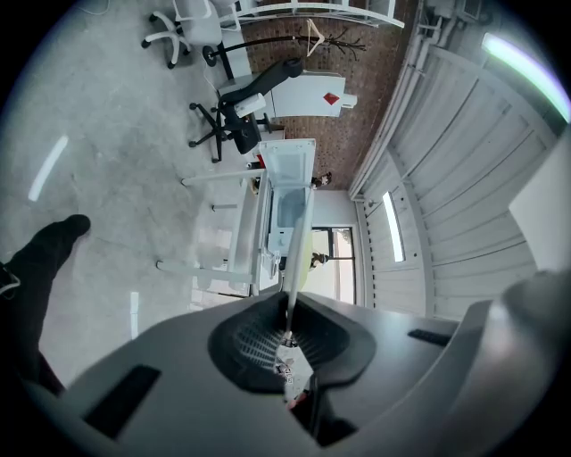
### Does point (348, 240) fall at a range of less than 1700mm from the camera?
No.

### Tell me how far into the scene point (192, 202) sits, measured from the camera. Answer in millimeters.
About 1006mm.

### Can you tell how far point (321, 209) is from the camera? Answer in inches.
About 142.5in.

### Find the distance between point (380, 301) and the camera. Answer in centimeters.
About 237.9cm.

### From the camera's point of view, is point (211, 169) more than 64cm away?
Yes.

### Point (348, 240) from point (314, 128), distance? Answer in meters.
About 2.845m.

